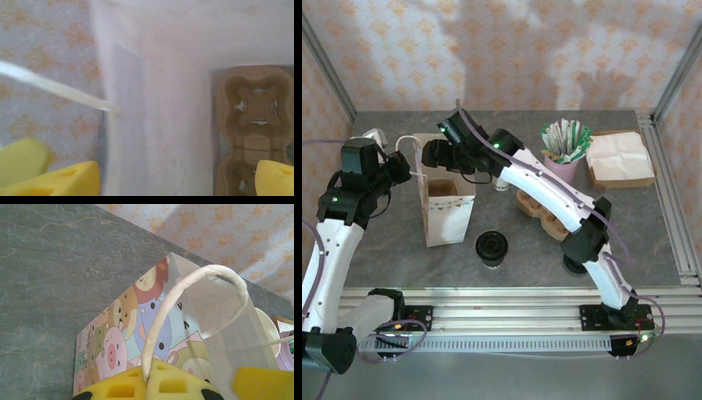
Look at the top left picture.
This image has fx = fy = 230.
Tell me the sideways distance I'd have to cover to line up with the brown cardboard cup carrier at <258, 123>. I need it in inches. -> 4.4 inches to the right
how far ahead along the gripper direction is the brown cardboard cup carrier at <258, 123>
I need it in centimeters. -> 18.6 centimeters
